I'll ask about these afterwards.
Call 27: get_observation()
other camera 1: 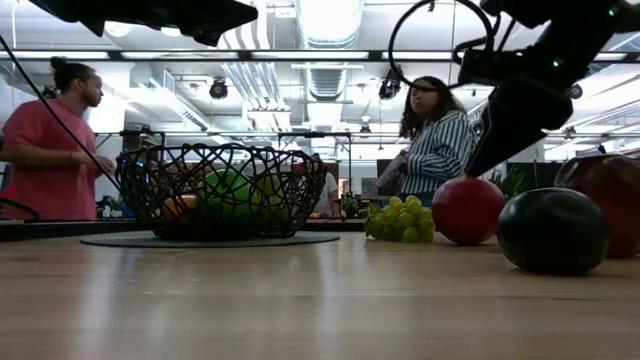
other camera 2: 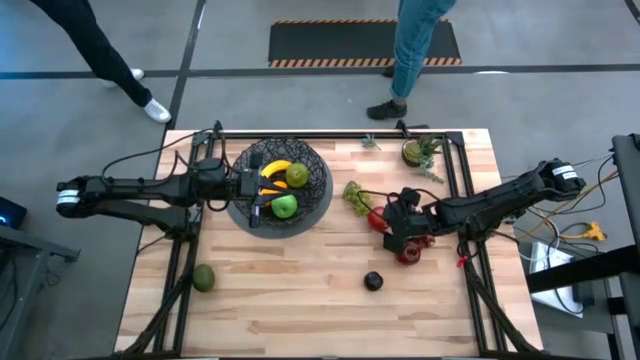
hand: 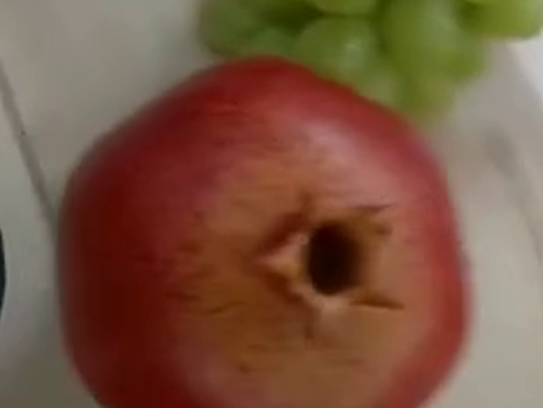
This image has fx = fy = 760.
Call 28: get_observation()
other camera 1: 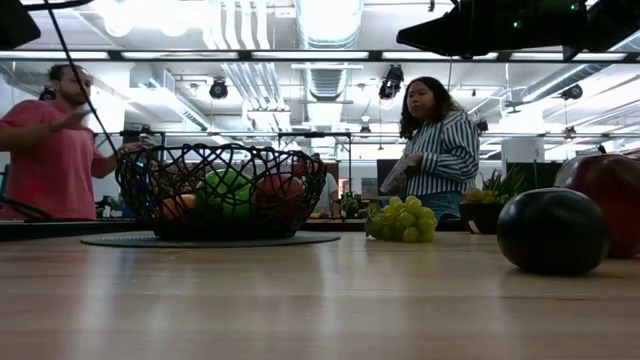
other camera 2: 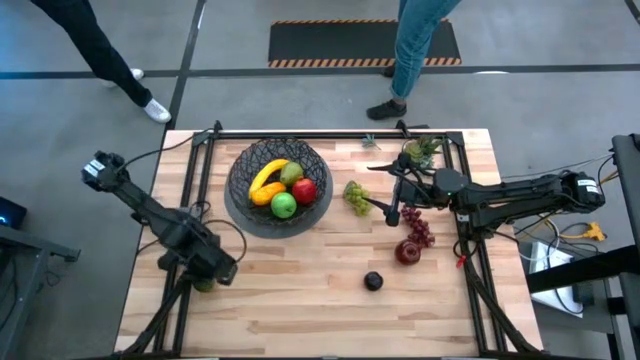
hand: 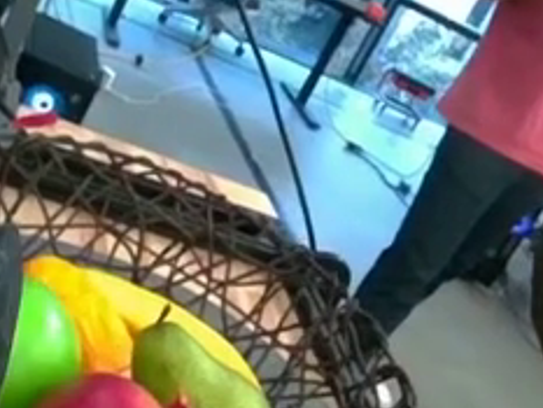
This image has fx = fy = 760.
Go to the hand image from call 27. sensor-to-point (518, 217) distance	22.1 cm
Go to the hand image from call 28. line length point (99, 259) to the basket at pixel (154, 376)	22.4 cm
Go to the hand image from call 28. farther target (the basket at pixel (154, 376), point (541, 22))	point (541, 22)
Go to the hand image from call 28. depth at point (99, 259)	59.8 cm
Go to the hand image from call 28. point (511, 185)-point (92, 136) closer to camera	point (92, 136)
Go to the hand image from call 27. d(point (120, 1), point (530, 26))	10.7 cm
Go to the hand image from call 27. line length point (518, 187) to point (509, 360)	4.8 cm
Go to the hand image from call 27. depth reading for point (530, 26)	19.1 cm
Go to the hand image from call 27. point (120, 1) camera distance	20.3 cm
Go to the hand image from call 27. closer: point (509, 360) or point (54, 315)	point (54, 315)
